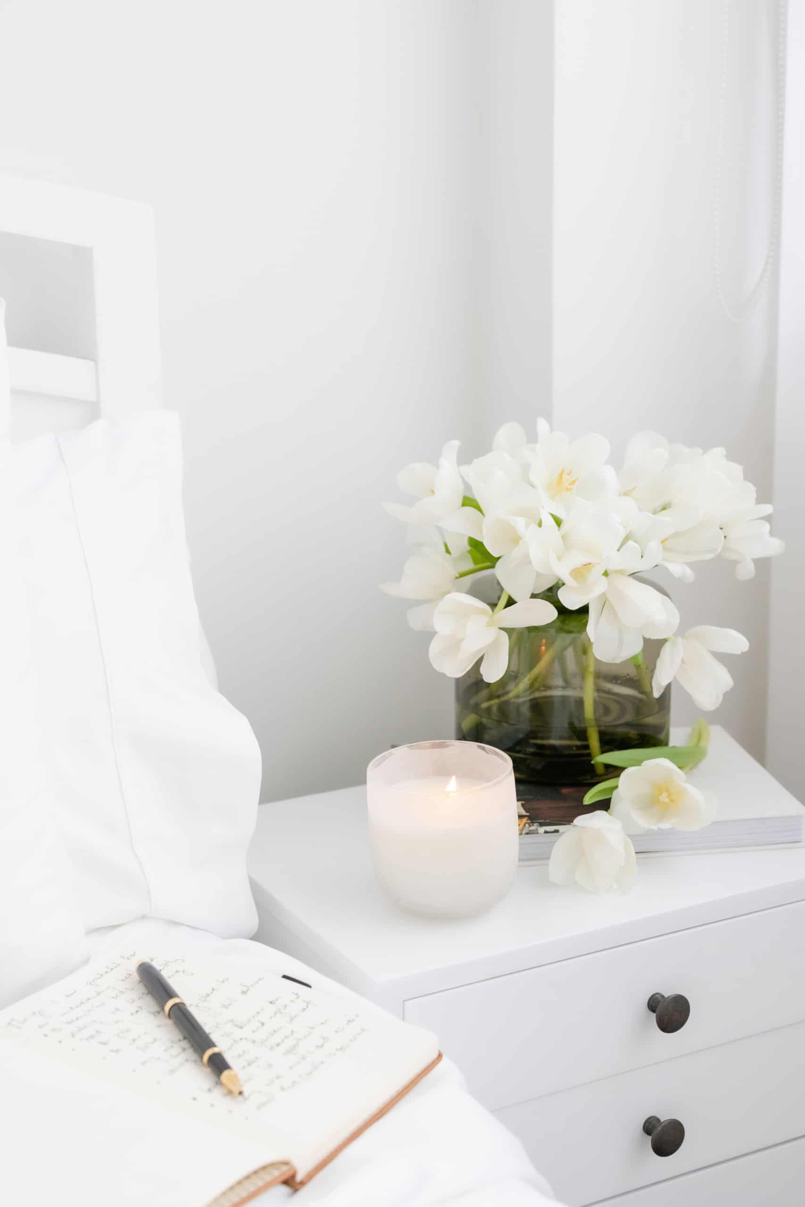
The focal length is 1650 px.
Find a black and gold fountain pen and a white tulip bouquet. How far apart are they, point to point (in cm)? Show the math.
Black and gold fountain pen: at (188, 1025), depth ≈ 90.0 cm
White tulip bouquet: at (585, 576), depth ≈ 112.9 cm
Difference in the image plane ≈ 34.8 cm
Depth difference = 112.9 - 90.0 = 22.9 cm
Straight-line distance = √(difference in the image plane² + depth difference²) = √(34.8² + 22.9²) = 41.7 cm
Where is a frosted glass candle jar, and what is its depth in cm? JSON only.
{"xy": [443, 826], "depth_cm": 106.0}
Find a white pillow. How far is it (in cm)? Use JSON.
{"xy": [130, 680], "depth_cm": 104.3}
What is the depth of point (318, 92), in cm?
136.0
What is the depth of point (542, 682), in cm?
120.8
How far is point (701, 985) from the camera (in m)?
1.129
